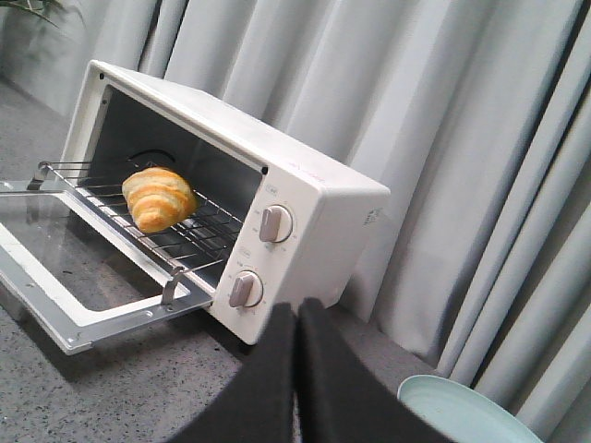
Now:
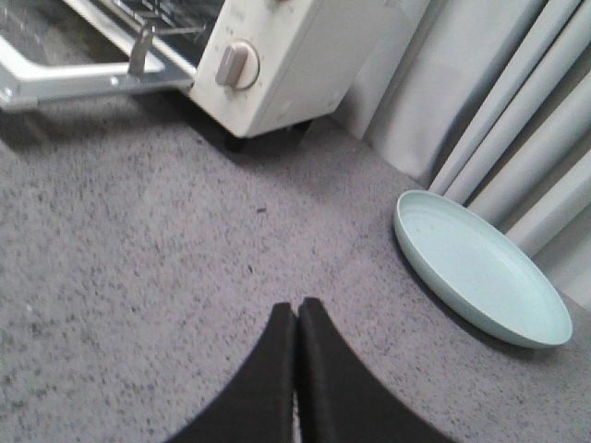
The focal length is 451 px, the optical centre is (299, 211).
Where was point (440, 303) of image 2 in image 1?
out of view
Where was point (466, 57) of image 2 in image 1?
[448, 247]
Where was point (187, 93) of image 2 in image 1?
[208, 310]
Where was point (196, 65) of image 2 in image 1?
[215, 287]
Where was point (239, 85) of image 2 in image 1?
[248, 304]
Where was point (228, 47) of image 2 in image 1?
[238, 278]
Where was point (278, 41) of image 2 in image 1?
[275, 269]
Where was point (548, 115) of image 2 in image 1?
[531, 293]
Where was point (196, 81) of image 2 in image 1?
[214, 301]
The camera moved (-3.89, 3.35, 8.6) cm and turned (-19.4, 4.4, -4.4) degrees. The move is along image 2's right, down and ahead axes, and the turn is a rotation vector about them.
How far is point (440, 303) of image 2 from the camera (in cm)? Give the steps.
In image 1: out of view, so can't triangulate
Depth by eye ≈ 39.8 cm
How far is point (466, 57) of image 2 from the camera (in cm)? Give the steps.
In image 1: (448, 247)
Lens distortion: small
Corrected for the turn = (448, 247) rotated by (19.4, -4.4, 4.4) degrees = (416, 103)
Parallax in x = 416 - 466 = -50 px
Pixels from centre = 416 - 299 = 117 px
Depth = (focal length × move right - pixels from centre × move ahead) / parallax = (451 × (-3.89) - 117 × 8.6) / (-50) = (-1754.39 - 1006.2) / (-50) = -2760.59 / (-50) = 55.2 cm
